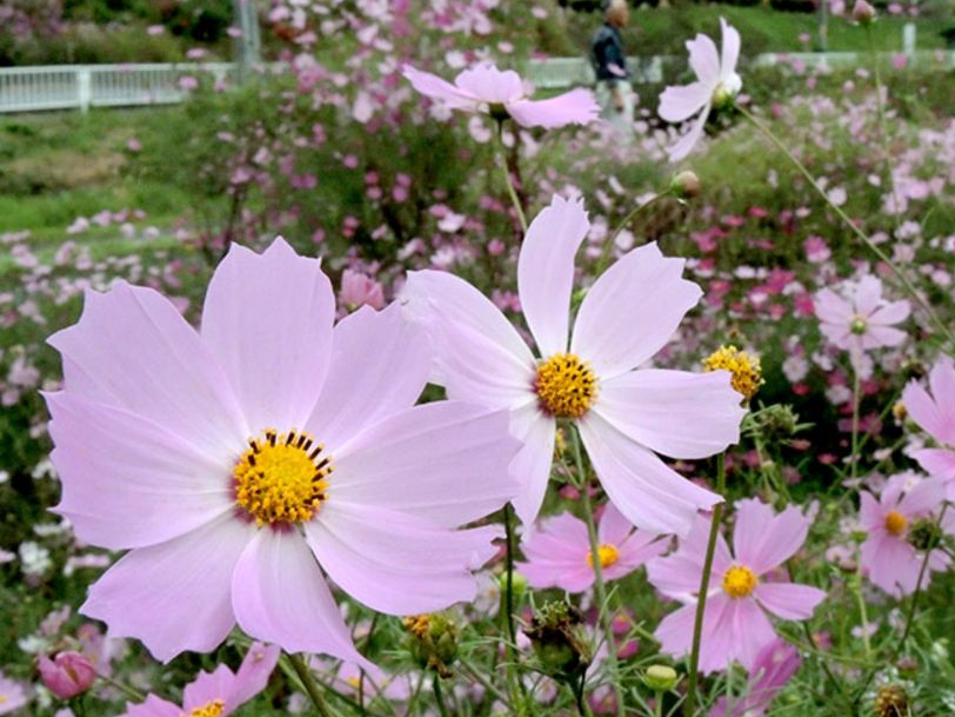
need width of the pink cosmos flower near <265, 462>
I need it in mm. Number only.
80

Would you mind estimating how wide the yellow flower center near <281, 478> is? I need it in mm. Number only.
17

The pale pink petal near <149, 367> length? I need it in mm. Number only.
36

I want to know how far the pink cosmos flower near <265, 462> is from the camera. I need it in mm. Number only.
322

